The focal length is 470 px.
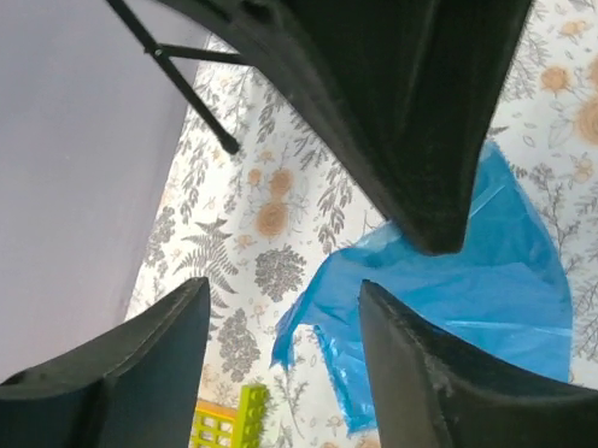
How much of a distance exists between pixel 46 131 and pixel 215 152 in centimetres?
18.6

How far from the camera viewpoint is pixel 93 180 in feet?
1.793

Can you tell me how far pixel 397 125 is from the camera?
116 millimetres

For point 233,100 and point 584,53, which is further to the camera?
point 233,100

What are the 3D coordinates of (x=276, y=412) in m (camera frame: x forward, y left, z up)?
(0.457, 0.022, -0.184)

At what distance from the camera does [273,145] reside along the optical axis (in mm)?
533

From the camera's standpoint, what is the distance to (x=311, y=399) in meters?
0.441

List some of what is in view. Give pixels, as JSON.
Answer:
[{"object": "bag", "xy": [461, 289]}]

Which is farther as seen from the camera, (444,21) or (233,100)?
(233,100)

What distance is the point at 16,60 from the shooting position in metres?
0.461

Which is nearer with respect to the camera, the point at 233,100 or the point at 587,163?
the point at 587,163

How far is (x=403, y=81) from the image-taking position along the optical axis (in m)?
0.113

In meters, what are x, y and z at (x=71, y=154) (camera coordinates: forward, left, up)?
(0.520, 0.253, 0.077)

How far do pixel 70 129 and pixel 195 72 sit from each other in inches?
7.42

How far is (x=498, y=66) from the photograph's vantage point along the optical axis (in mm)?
114

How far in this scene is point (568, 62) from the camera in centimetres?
39.2

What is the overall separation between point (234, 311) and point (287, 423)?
12.9 centimetres

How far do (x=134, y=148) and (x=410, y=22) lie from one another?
53.1 cm
